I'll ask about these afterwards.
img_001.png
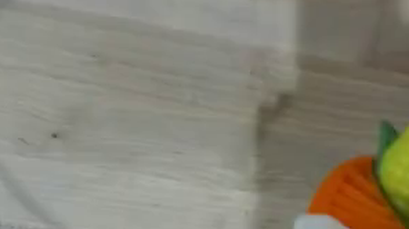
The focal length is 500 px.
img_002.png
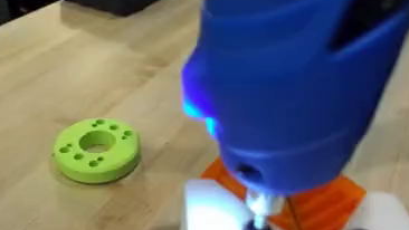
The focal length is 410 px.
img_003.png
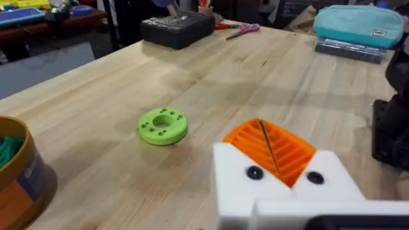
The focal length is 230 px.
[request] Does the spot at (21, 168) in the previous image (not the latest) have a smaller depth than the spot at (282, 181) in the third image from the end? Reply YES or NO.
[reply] NO
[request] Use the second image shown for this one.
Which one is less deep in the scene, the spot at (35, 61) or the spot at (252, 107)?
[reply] the spot at (252, 107)
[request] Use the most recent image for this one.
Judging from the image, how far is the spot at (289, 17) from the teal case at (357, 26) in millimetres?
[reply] 854 millimeters
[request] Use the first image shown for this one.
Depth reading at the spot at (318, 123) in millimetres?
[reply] 306 millimeters
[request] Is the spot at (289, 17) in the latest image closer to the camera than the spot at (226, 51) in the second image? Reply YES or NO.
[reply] NO
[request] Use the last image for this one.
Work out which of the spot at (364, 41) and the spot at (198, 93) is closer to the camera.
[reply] the spot at (198, 93)
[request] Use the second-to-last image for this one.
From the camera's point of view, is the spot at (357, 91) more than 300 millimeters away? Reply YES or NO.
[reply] NO
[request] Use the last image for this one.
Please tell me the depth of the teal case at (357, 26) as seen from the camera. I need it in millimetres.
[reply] 690 millimeters
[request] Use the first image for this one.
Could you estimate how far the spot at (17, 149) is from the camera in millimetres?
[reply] 328 millimeters
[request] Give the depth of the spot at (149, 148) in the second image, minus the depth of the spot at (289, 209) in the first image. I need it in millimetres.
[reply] 122 millimeters
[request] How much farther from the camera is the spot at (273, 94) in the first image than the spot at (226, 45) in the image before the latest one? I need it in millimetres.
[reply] 197 millimeters
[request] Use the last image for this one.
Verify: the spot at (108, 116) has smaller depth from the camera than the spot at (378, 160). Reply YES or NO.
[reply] NO
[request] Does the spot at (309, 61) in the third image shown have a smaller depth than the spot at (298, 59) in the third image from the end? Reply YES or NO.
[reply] NO
